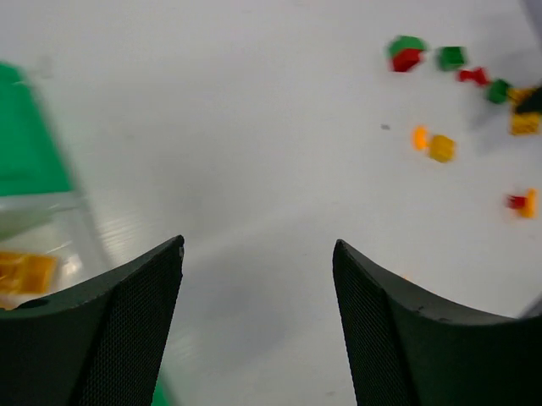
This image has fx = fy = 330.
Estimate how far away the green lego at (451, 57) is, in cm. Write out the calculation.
Real size ≈ 3.7 cm
Opposite edges: (451, 46), (451, 69)
Size in pixels = 69 − 46 = 23 px
Depth = focal length × real size / size in pixels = 330 × 3.7 / 23 = 53.1 cm
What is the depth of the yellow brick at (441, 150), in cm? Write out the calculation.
Real size ≈ 3.8 cm
Opposite edges: (440, 162), (444, 136)
Size in pixels = √((444 − 440)² + (162 − 136)²) = 26 px
Depth = focal length × real size / size in pixels = 330 × 3.8 / 26 = 48.2 cm
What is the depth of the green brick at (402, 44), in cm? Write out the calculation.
Real size ≈ 4.9 cm
Opposite edges: (388, 48), (422, 41)
Size in pixels = √((422 − 388)² + (48 − 41)²) = 35 px
Depth = focal length × real size / size in pixels = 330 × 4.9 / 35 = 46.2 cm
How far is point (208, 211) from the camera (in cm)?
36.1
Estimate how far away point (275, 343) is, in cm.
36.3
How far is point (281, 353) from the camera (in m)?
0.363
